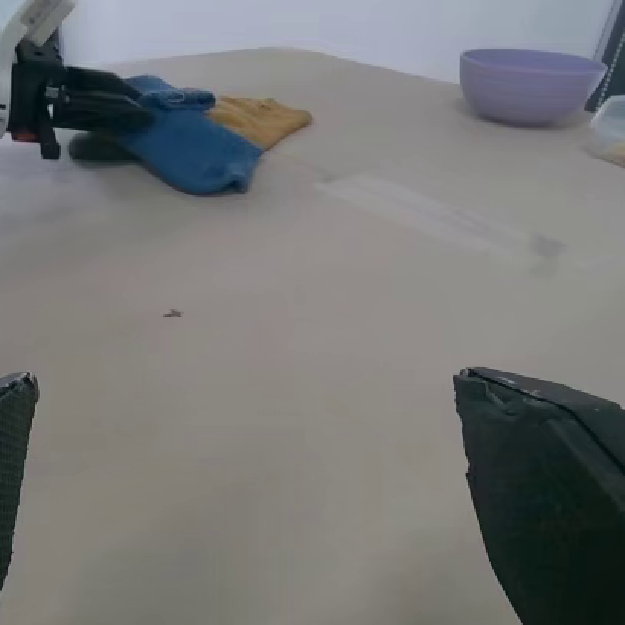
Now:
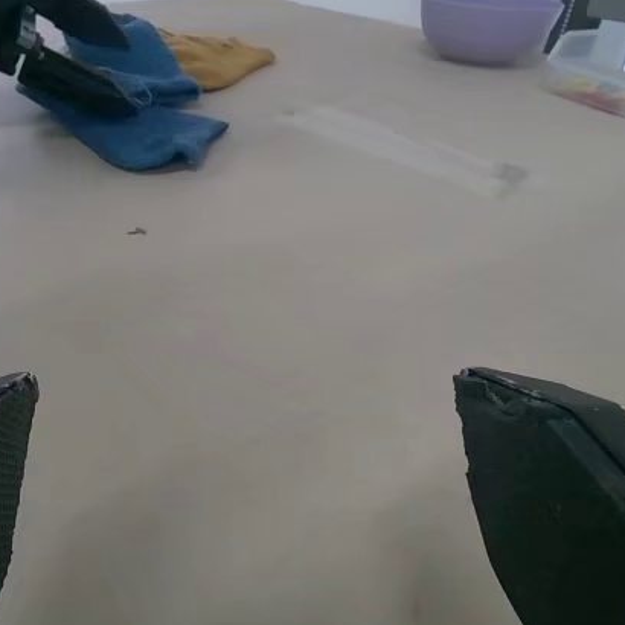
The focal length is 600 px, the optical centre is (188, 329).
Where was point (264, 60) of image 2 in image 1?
[301, 121]
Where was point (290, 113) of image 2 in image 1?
[326, 178]
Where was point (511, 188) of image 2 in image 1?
[552, 262]
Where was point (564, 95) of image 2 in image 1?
[608, 158]
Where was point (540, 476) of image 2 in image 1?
on the gripper
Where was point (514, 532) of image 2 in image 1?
on the gripper
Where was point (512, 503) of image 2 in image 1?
on the gripper
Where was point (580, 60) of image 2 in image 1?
out of view
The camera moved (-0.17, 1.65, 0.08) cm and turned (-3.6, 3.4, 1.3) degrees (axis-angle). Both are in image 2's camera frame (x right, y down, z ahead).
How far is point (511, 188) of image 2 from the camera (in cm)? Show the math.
Same point in image 1: (552, 262)
Lens distortion: too large to triangulate
Depth ≈ 31.7 cm
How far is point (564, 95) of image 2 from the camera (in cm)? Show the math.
Same point in image 1: (608, 158)
Lens distortion: too large to triangulate
Depth ≈ 46.9 cm
